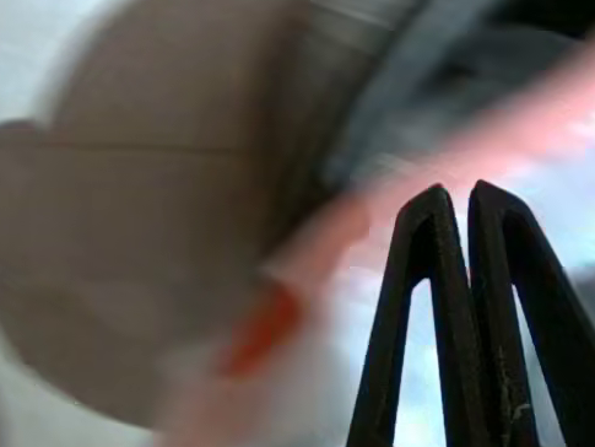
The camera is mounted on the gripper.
**please estimate depth for pixel (120, 376)
In centimeters, please. Digits only.**
45

**Camera-to-pixel (177, 375) range, in centimeters? Digits only.**
46

**Under 95cm from the camera, pixel (52, 370)? Reply YES or NO.**
YES

**What's the distance to pixel (176, 155) from the camera position, in centimeters? Digits only.**
44

**How far away from the viewer does pixel (38, 314) sit, in centimeters? Digits only.**
44

